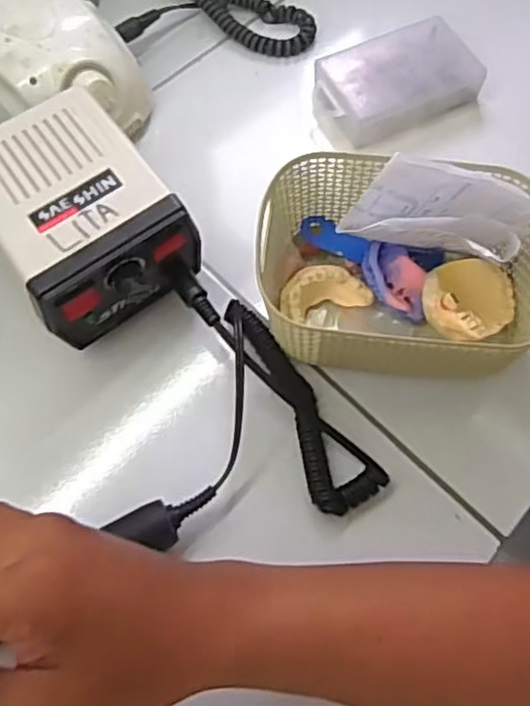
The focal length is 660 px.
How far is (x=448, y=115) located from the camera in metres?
0.49

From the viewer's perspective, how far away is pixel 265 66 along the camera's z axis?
517 mm

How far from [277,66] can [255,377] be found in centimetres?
27.1

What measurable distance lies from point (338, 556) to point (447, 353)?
5.13 inches

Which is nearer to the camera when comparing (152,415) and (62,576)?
(62,576)

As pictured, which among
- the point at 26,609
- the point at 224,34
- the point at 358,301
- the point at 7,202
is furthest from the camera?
the point at 224,34

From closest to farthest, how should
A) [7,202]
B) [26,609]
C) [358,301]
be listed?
1. [26,609]
2. [7,202]
3. [358,301]

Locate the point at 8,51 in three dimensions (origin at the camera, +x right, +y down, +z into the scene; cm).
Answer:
(-17.5, -20.5, 42.9)

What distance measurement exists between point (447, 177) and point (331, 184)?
0.08 meters

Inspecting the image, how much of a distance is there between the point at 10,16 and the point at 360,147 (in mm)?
266

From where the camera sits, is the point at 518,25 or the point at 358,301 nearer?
the point at 358,301

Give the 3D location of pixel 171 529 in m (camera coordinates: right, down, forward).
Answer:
(-0.050, 0.092, 0.381)

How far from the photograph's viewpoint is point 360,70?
1.543 ft

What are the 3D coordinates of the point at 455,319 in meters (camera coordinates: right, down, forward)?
(0.115, -0.022, 0.394)

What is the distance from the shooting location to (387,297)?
0.42 meters

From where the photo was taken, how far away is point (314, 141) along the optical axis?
50.6 centimetres

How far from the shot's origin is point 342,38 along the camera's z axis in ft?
1.72

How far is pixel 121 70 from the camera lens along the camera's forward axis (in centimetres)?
45.4

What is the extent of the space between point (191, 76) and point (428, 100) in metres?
0.20

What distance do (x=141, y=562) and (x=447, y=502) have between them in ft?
0.64

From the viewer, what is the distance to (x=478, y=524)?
1.293 feet

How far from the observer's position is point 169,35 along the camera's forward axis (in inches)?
20.35
